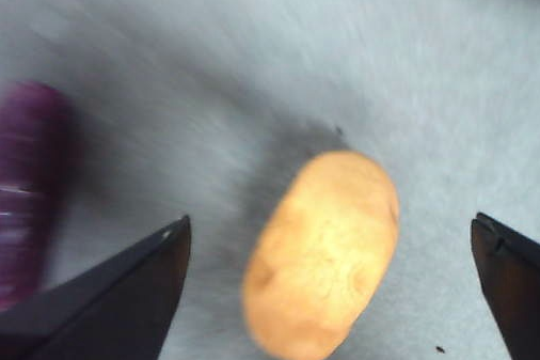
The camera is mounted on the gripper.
The potato at x=321, y=254 measures 2.1 in across.
The maximum extent of the potato at x=321, y=254 is roughly 3.6 in.
The estimated distance from the potato at x=321, y=254 to the purple eggplant at x=19, y=185 is 5.7 in.
